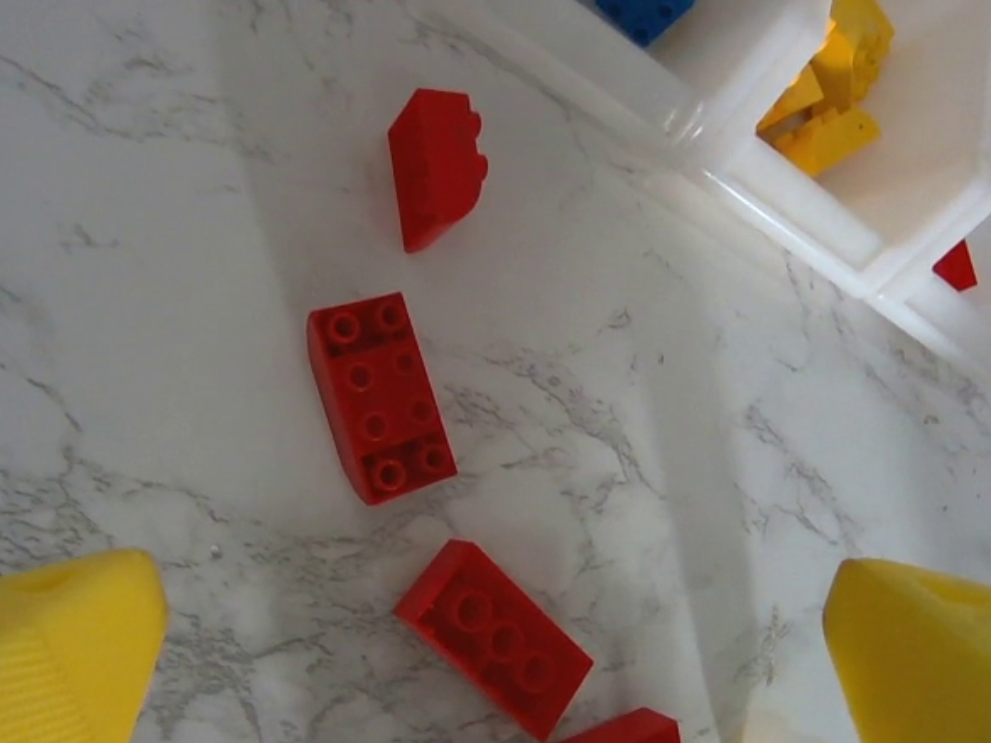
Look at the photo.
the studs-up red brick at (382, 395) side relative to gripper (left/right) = left
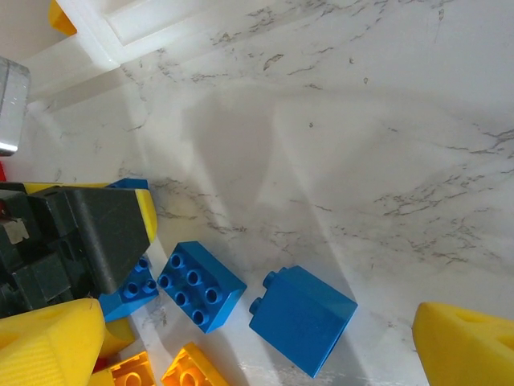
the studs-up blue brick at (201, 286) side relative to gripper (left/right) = left
